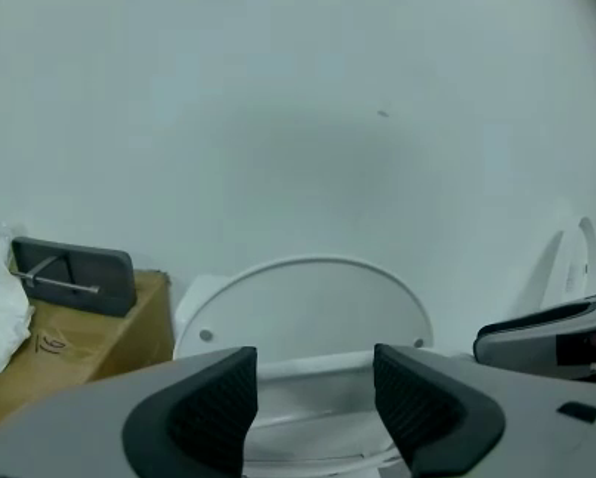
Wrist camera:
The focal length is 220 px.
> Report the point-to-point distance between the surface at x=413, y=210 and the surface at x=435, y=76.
Straight line: 31.5 cm.
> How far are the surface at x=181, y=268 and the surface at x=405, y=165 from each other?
53.3 cm or so.
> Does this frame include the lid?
yes
